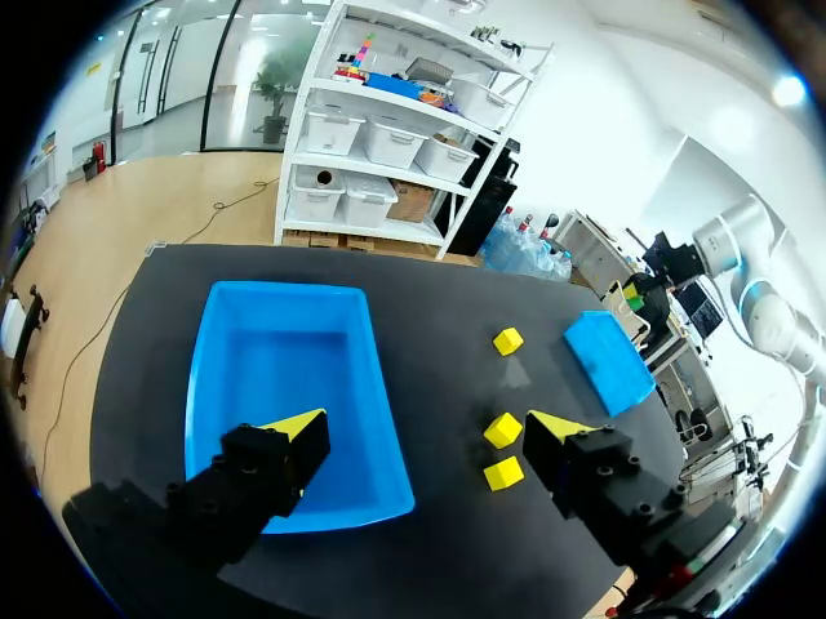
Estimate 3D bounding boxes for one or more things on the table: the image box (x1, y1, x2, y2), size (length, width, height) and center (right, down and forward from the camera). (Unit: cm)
1. yellow cube: [484, 457, 524, 491], [3.2, 2.9, 3.1], [9.9, 18.9, 25.6] cm

